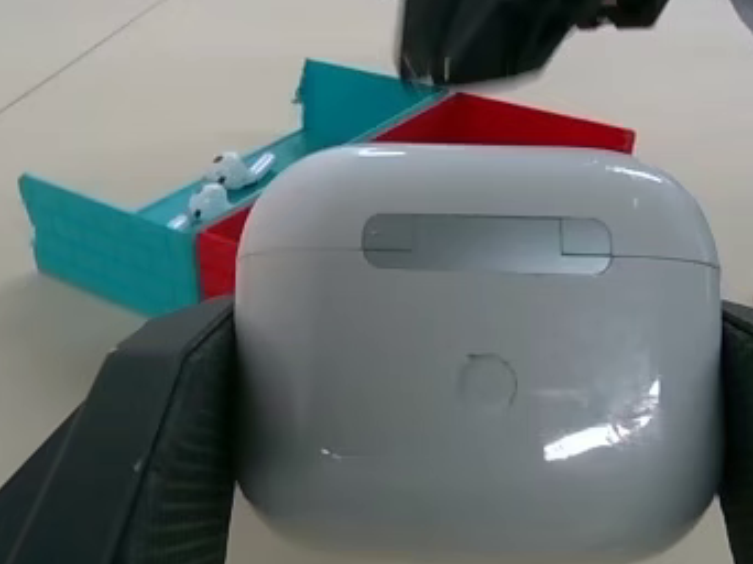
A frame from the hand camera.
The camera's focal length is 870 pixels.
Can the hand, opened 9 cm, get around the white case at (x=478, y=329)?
Yes
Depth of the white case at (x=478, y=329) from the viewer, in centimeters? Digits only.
8.6
